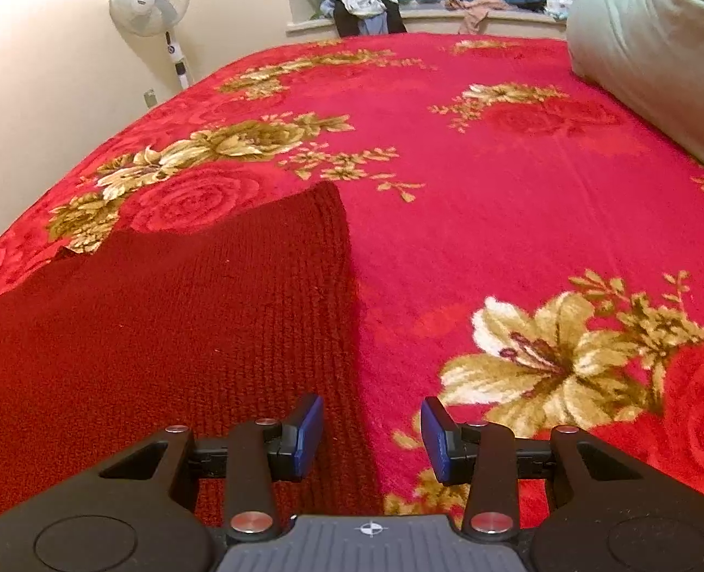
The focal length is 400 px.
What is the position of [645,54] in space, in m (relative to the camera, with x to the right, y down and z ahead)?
(0.458, -0.381, 0.445)

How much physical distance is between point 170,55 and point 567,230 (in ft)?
7.073

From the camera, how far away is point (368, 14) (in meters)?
1.560

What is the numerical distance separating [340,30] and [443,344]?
186.1 cm

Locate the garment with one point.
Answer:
(158, 335)

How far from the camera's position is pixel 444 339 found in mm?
253

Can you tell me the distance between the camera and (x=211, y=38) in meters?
1.737

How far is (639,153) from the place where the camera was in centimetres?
44.5

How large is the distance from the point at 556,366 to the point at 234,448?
0.207m

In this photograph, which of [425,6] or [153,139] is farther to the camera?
[425,6]

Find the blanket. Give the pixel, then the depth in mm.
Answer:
(485, 188), 390 mm

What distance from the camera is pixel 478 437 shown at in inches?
3.51

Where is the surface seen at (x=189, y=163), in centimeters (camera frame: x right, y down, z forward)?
(-24.8, -18.8, 56.9)

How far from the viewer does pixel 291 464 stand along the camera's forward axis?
3.51 inches

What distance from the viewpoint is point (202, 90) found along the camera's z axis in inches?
39.12

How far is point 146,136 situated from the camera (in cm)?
75.2

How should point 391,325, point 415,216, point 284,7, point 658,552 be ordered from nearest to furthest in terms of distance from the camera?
point 658,552, point 391,325, point 415,216, point 284,7

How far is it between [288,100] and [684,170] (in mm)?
689

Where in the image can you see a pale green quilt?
(703, 79)

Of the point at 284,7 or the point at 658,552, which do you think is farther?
the point at 284,7
